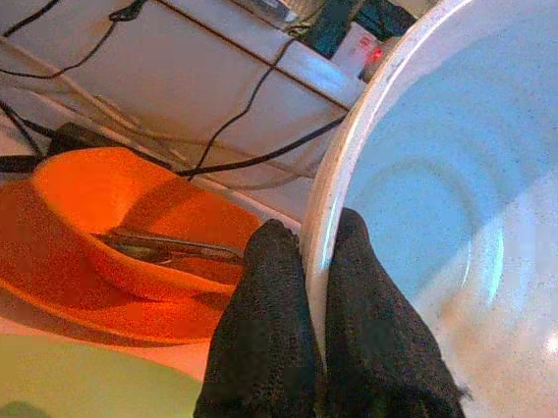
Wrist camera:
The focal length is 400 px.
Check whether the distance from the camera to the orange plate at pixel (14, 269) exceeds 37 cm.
No
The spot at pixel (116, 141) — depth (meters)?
Around 0.459 m
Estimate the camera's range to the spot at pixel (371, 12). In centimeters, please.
Around 50.3 cm
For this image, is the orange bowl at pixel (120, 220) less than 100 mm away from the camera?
No
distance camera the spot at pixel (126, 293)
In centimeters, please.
Around 28.2 cm
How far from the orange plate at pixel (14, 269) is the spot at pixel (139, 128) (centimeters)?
Around 26.6 cm
